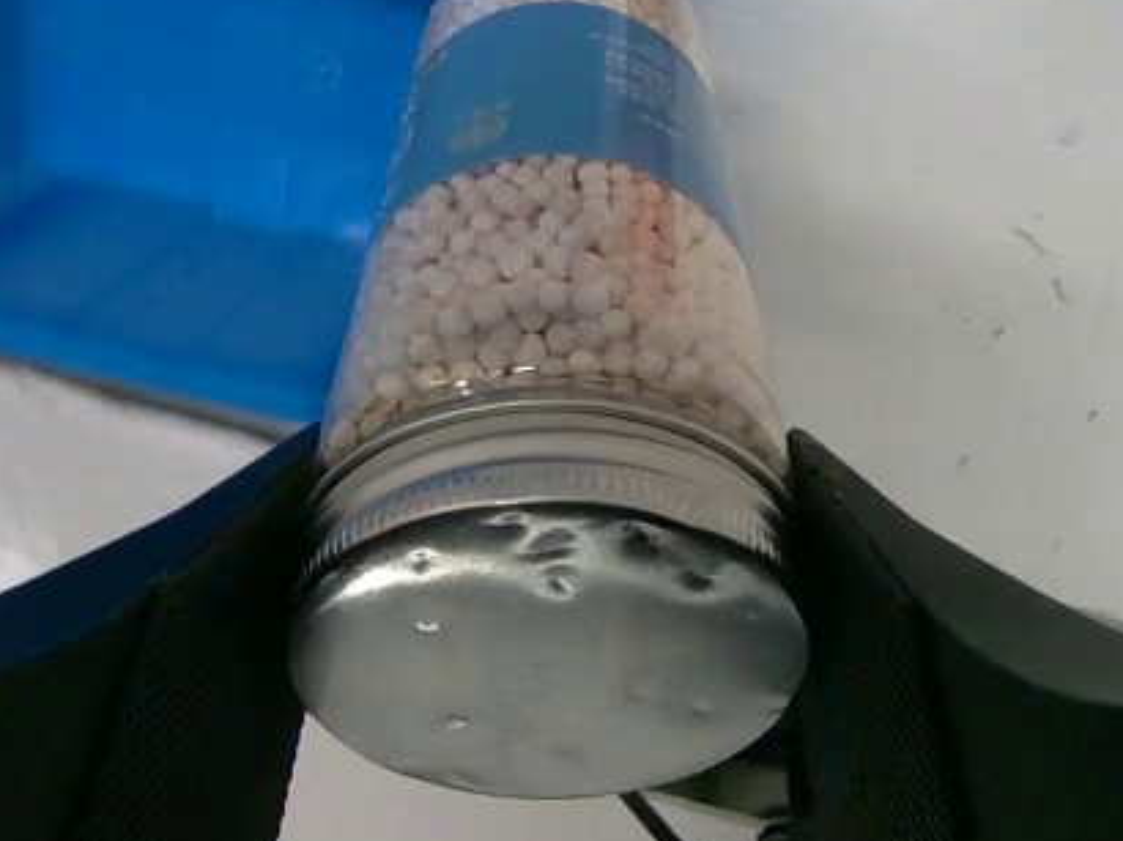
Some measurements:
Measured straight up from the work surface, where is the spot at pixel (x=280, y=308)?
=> Its height is 6.2 centimeters.
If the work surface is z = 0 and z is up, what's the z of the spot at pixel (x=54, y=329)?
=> Its height is 10.7 centimeters.
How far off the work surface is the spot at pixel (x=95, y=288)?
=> Its height is 7.8 centimeters.
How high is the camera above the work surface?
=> It's 37.5 centimeters up.
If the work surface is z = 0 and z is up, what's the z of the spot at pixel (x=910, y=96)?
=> Its height is 0.0 centimeters.
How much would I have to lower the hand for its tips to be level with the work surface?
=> The drop is 24.6 centimeters.
